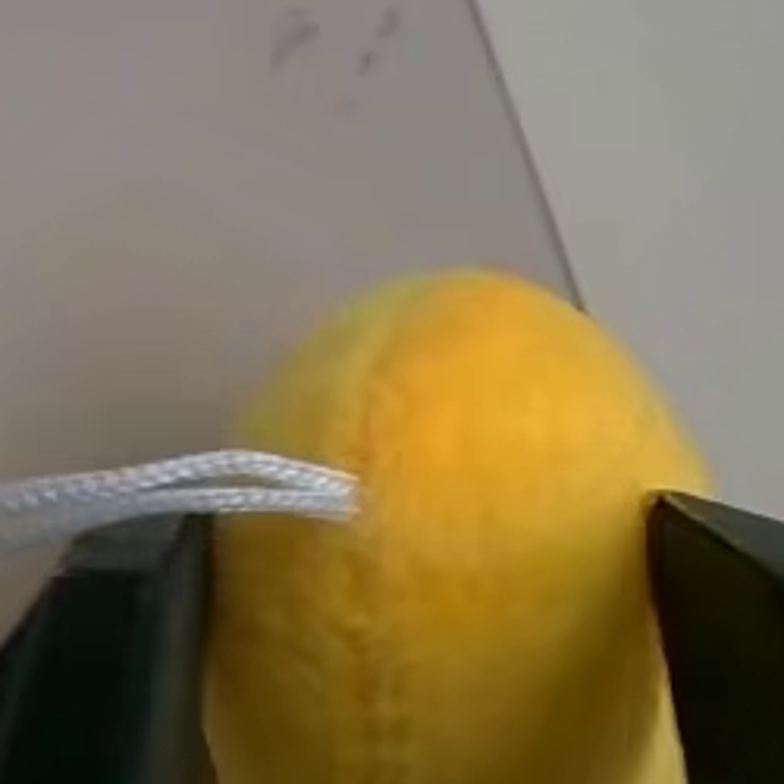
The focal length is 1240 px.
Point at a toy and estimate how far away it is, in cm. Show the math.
Pixel: (434, 710)
Endpoints: (216, 608), (654, 631)
Size in pixels = sqrt((654 - 216)**2 + (631 - 608)**2) = 439 px
Physical size ~ 3.6 cm
Depth = focal length * physical size / size in pixels = 1240 * 3.6 / 439 = 10.2 cm
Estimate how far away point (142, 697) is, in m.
0.07
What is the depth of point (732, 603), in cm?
8.6
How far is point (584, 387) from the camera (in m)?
0.10
